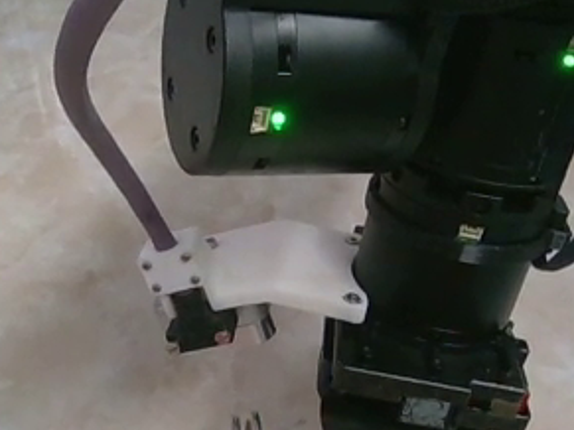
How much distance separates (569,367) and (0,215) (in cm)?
34.1

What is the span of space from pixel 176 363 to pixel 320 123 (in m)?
0.226

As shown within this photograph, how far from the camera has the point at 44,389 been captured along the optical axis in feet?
1.217

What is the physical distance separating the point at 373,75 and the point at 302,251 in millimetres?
89

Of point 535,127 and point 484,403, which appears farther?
point 484,403

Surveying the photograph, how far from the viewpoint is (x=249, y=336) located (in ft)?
1.310

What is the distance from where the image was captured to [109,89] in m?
0.602

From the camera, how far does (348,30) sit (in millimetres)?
188

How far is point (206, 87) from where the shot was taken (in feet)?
0.626

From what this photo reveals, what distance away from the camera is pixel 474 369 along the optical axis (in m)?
0.247

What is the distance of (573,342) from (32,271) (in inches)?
11.70

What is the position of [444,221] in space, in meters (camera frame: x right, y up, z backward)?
(0.045, -0.002, -0.226)

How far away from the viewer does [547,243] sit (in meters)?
0.241

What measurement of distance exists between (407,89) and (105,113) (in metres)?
0.415

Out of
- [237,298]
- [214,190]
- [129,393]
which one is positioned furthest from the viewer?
[214,190]

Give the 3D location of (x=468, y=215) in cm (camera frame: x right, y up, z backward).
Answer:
(5.1, -0.1, -22.4)

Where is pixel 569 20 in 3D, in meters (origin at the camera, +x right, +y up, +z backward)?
(0.068, 0.046, -0.195)

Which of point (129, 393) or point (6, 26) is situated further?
point (6, 26)

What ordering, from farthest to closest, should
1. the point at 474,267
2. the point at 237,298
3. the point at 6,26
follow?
the point at 6,26 → the point at 237,298 → the point at 474,267

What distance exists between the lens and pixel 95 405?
14.33 inches

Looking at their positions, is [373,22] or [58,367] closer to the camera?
[373,22]

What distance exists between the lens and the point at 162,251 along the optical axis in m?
0.277

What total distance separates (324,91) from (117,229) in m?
0.306
